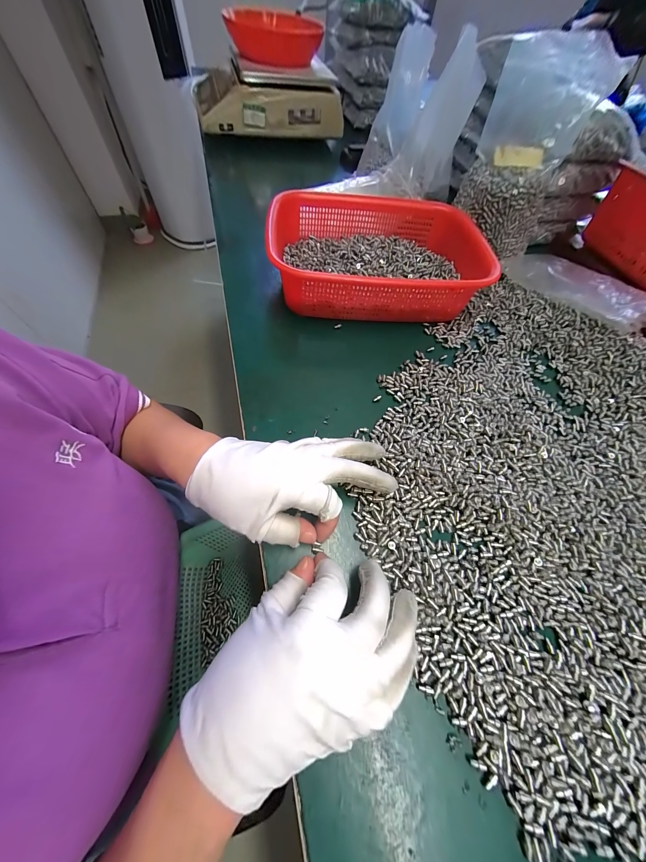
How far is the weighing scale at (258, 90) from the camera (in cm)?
71.2
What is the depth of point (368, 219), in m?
0.36
